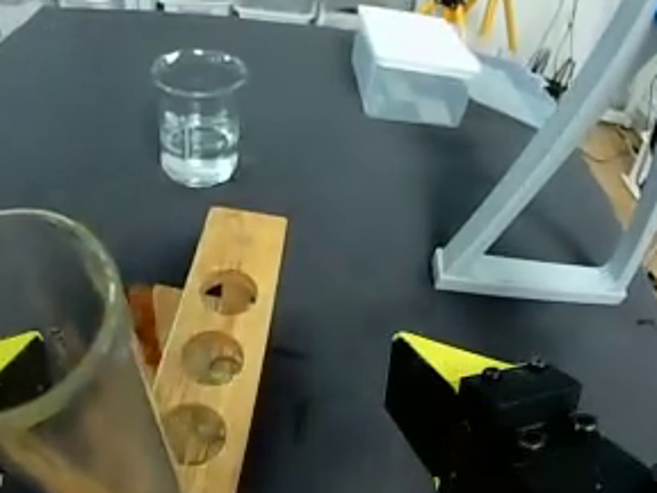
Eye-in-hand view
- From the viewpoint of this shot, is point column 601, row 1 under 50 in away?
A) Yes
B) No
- B)
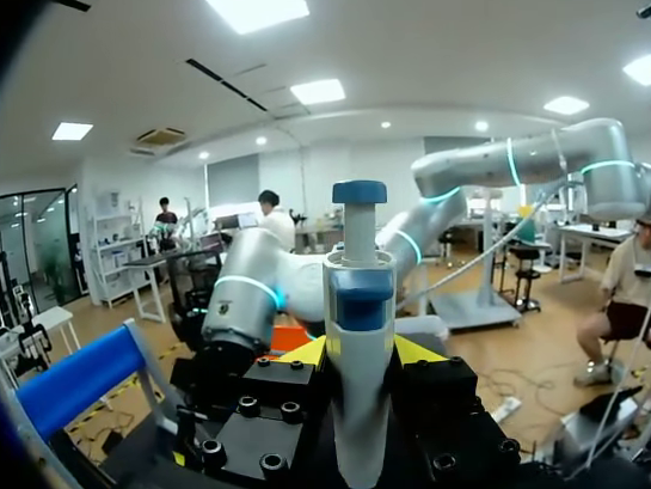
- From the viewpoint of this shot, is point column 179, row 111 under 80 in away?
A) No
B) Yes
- A)
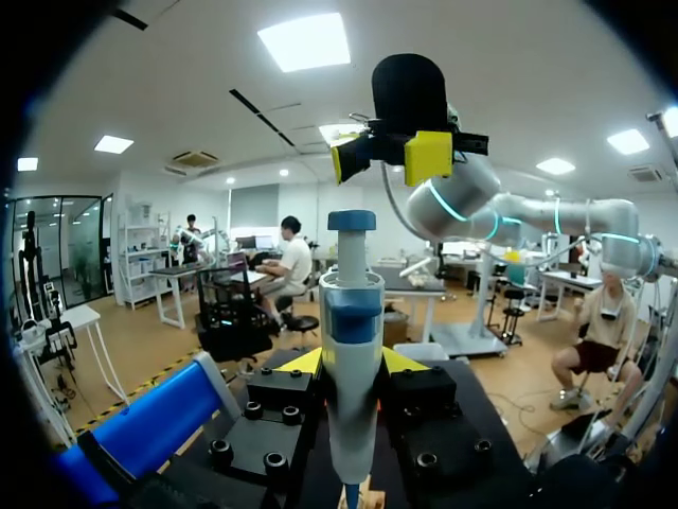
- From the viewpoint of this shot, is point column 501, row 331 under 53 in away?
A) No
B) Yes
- A)
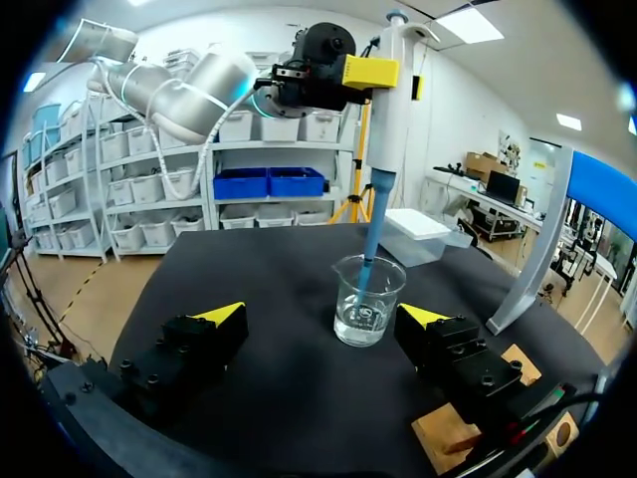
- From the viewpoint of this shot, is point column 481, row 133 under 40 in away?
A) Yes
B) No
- B)
